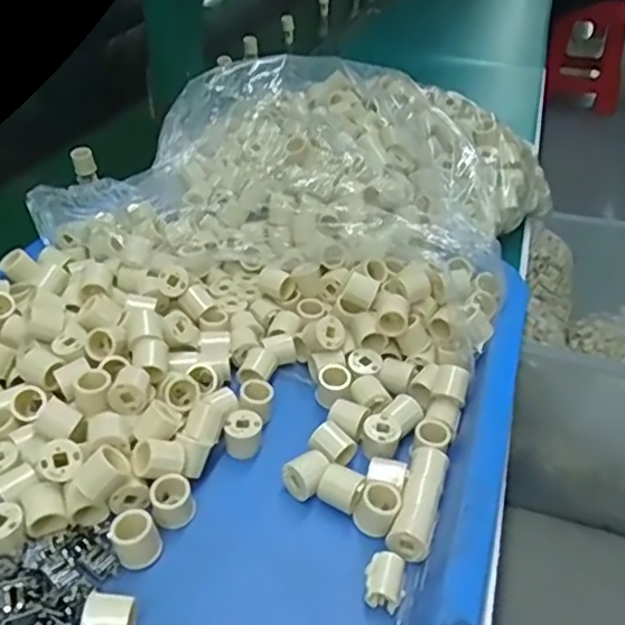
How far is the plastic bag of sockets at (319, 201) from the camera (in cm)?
52.6
